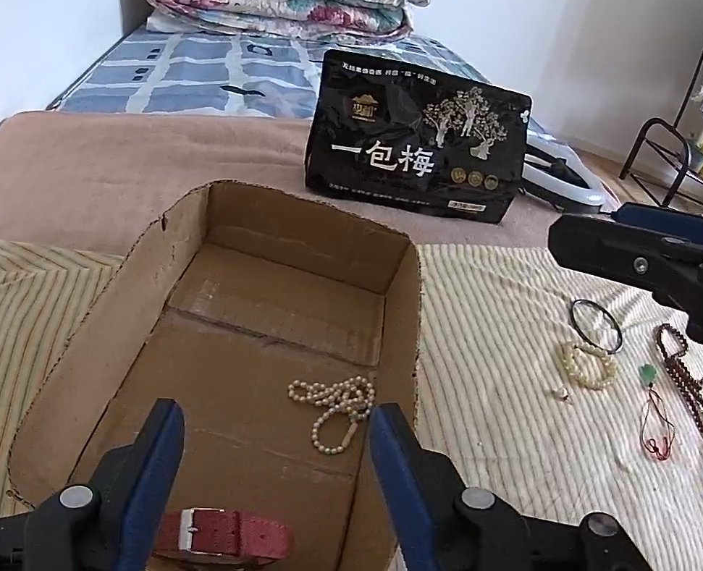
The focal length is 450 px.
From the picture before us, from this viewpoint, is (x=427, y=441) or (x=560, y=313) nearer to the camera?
(x=427, y=441)

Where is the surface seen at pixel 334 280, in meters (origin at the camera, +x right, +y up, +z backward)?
(-0.013, 0.004, -0.360)

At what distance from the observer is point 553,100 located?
5.933ft

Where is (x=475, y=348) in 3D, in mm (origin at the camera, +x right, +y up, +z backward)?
(101, -49, -350)

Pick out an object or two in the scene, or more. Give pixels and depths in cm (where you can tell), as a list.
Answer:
- dark bangle (596, 325)
- pearl necklace (334, 410)
- green pendant (654, 421)
- pearl bracelet (588, 365)
- open cardboard box (407, 305): 29.9 cm
- black rack (683, 156)

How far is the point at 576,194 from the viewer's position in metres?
0.568

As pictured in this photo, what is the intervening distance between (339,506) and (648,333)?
409 mm

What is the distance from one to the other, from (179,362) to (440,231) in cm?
30.2

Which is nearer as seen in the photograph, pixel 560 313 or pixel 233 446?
pixel 233 446

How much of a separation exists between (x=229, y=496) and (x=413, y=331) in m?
0.143

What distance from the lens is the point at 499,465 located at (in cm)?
27.7

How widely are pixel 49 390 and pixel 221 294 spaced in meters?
0.156

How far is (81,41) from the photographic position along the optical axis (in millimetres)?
654

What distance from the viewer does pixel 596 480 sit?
0.927 feet

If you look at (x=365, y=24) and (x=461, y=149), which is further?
(x=365, y=24)

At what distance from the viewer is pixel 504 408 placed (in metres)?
0.312

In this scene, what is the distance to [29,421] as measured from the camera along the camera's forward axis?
15.8 cm

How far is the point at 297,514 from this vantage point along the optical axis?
220mm
